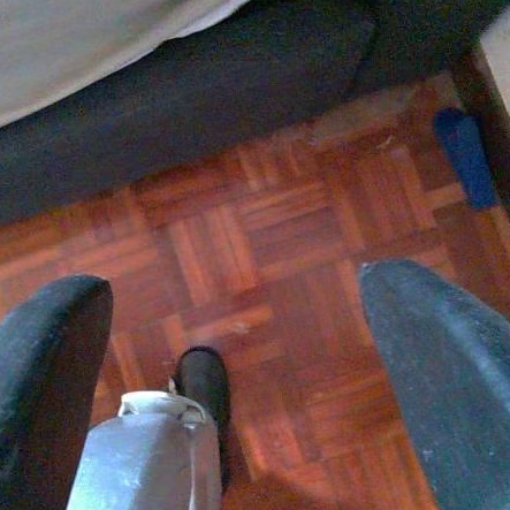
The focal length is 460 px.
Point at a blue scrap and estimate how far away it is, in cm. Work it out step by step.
Position in the image: (464, 157)
Opposite edges: (450, 108), (480, 209)
Span in pixels = √((480 - 450)² + (209 - 108)²) = 105 px
Physical span ≈ 15.5 cm
Distance from the camera = focal length × physical span / span in pixels = 460 × 15.5 / 105 = 67.9 cm
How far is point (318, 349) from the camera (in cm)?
66.1
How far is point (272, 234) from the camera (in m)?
0.66
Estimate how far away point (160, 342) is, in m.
0.66
